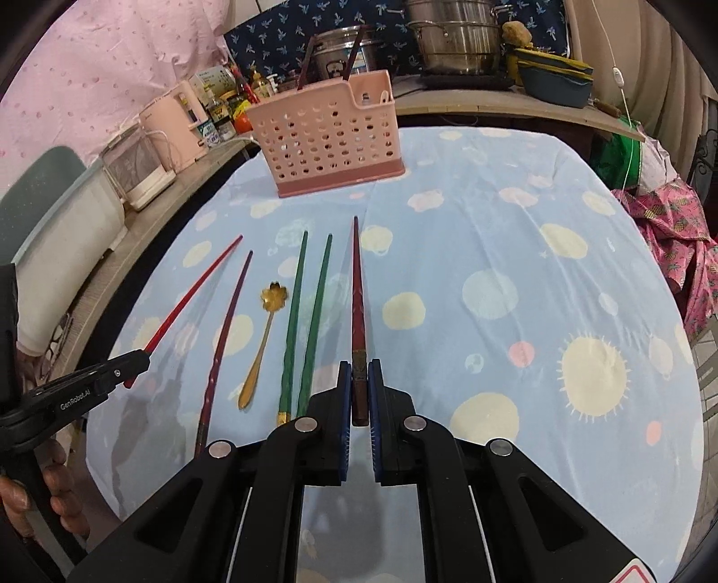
I'd like to know how much farther the spot at (201, 146) is than the pink perforated basket at pixel (330, 134) from where the camera is. Use cm.
Answer:
31.4cm.
Is the pink kettle at pixel (176, 122) more in the foreground than the spot at (278, 164)?
Answer:
No.
Which is nearer in depth, the spot at (583, 418) or the spot at (472, 168)?
Answer:
The spot at (583, 418).
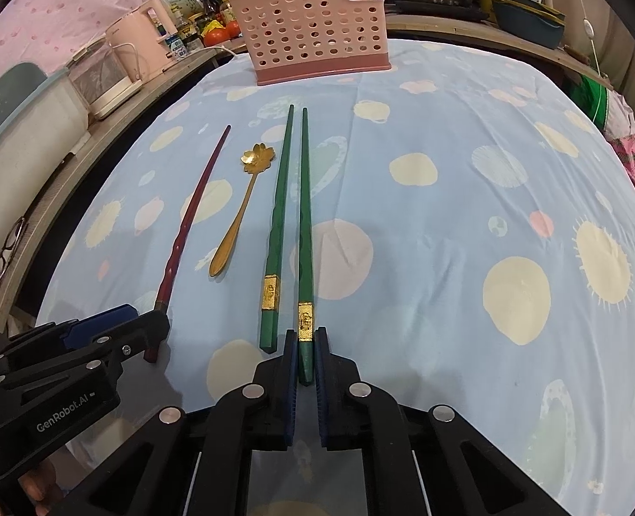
Is the spot at (250, 415) more in the foreground than the spot at (407, 373)?
Answer:
Yes.
Which is nearer in depth, the spot at (456, 397) or the spot at (446, 83)?
Answer:
The spot at (456, 397).
